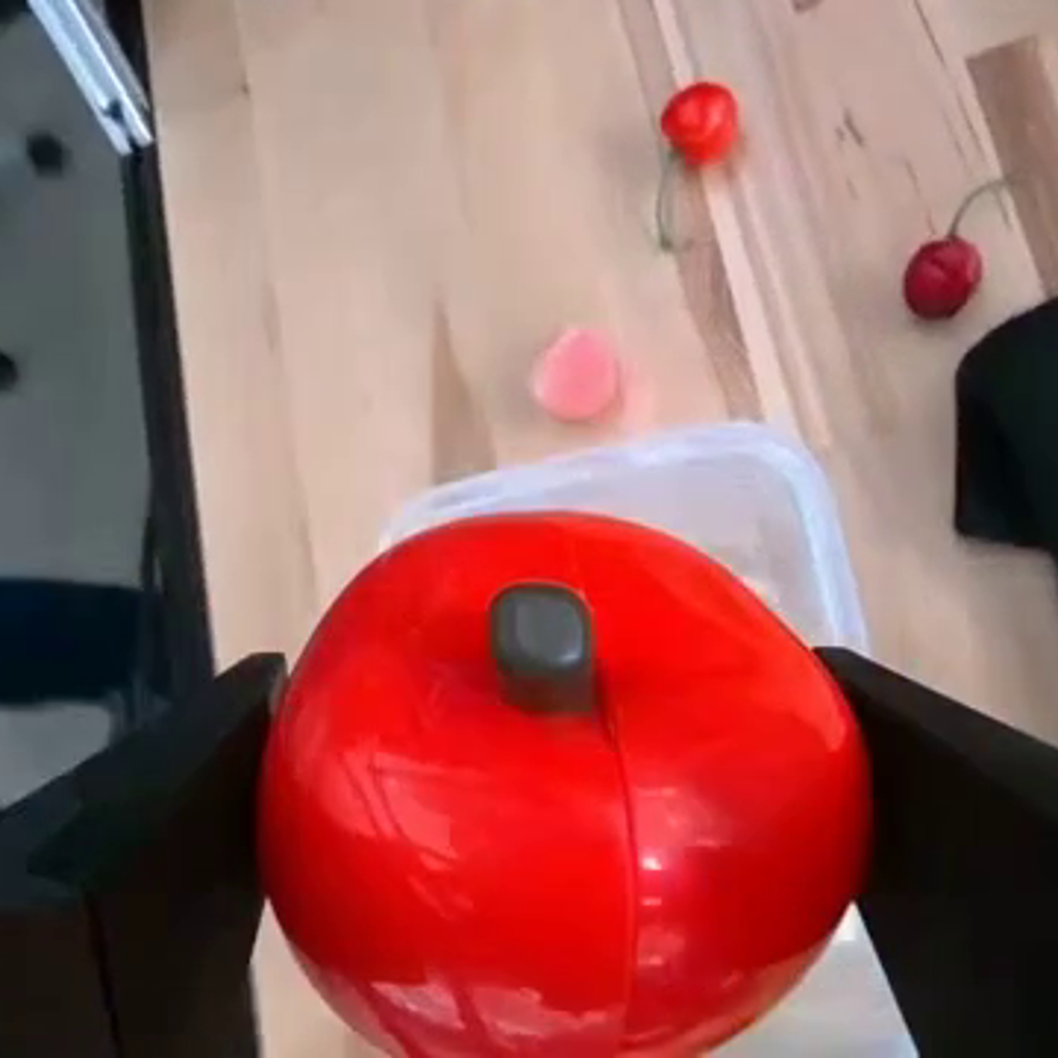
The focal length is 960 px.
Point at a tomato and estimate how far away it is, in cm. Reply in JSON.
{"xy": [562, 780], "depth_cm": 7.6}
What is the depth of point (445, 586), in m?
0.090
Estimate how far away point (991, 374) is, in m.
0.265
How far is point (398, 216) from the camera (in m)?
0.381
